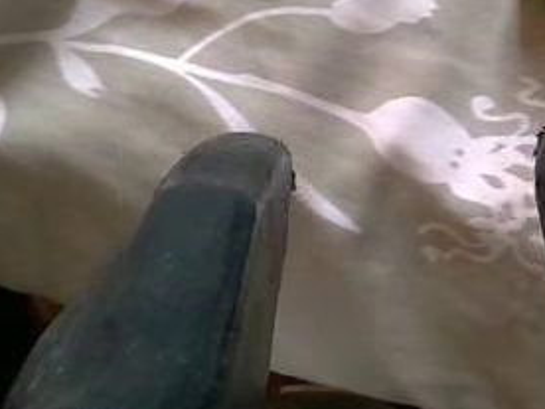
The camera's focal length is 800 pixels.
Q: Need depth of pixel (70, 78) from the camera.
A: Roughly 224 millimeters.
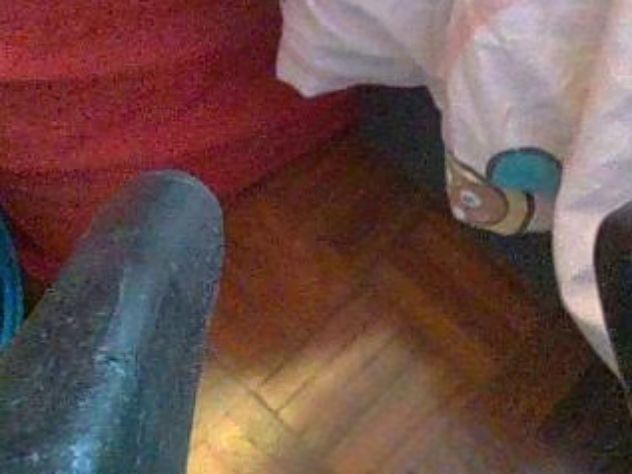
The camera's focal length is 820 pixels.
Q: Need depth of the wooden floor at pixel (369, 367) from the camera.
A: Roughly 625 millimeters.
